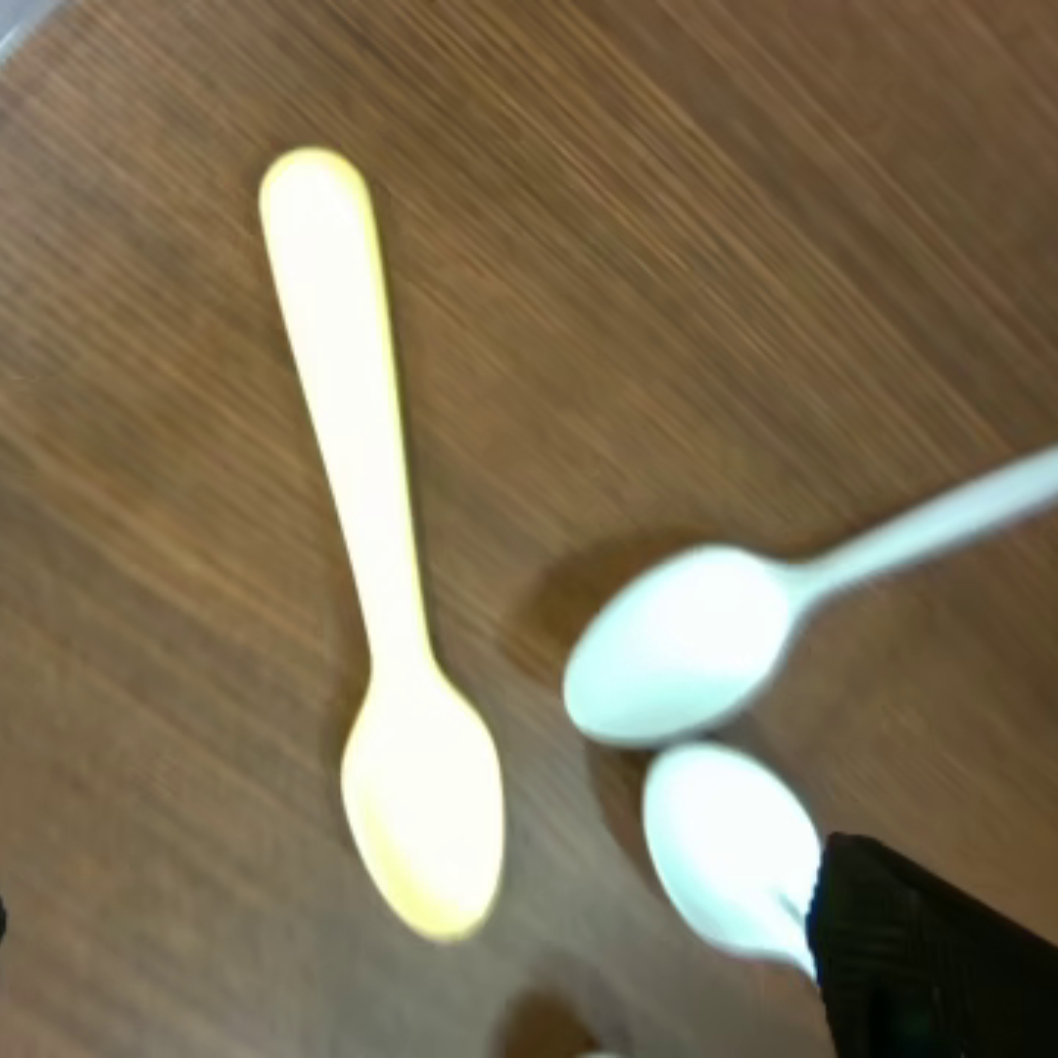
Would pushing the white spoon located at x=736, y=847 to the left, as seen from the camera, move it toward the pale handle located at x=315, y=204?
yes
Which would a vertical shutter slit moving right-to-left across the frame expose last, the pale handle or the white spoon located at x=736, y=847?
the pale handle
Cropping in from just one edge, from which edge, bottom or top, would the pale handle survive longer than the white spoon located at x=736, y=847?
bottom
